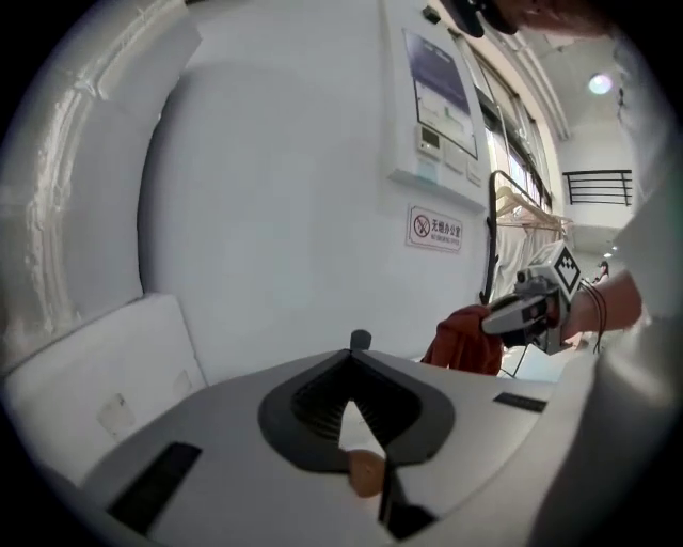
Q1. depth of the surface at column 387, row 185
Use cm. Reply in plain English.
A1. From the lens, the surface at column 387, row 185 is about 38.9 cm away.

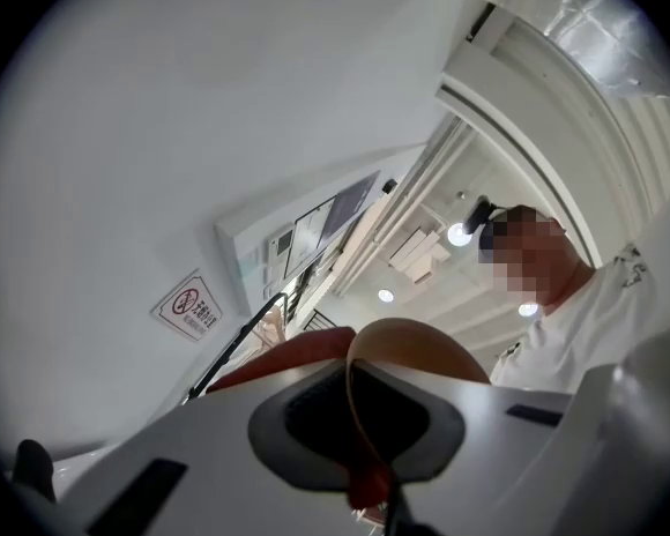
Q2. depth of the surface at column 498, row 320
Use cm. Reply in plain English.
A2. From the lens, the surface at column 498, row 320 is about 379.7 cm away.

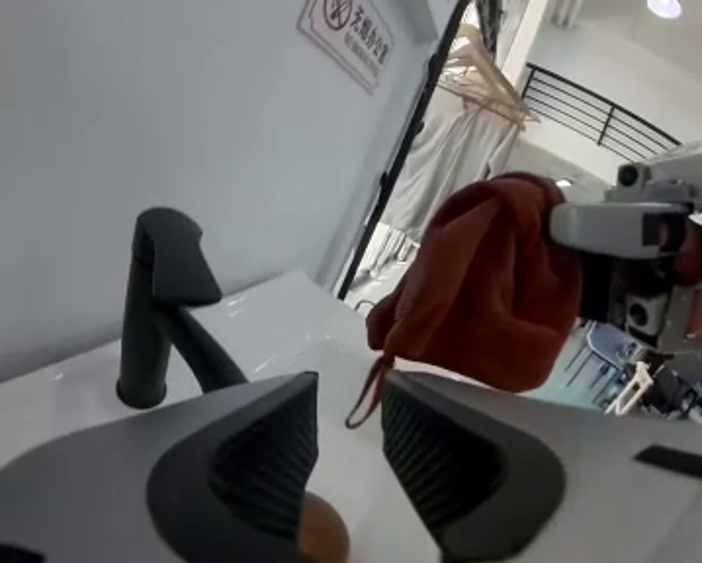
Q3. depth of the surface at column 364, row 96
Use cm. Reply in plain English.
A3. From the lens, the surface at column 364, row 96 is about 45.5 cm away.

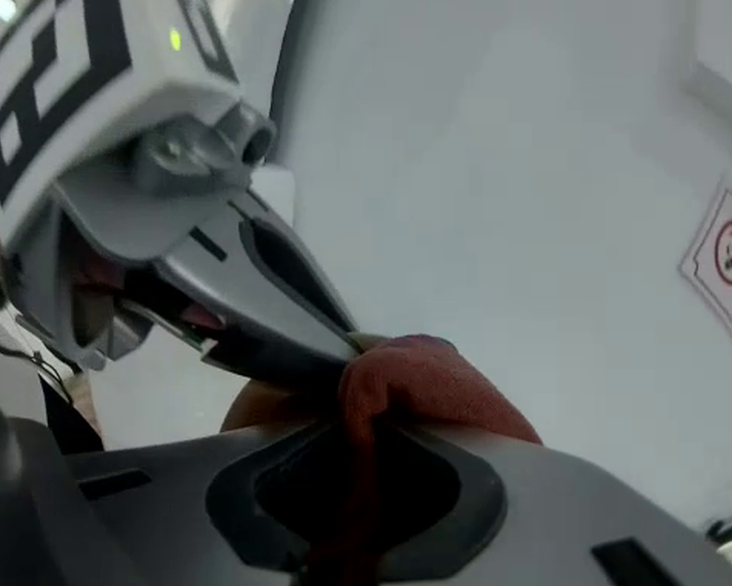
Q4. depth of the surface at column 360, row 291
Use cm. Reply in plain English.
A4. From the lens, the surface at column 360, row 291 is about 41.5 cm away.

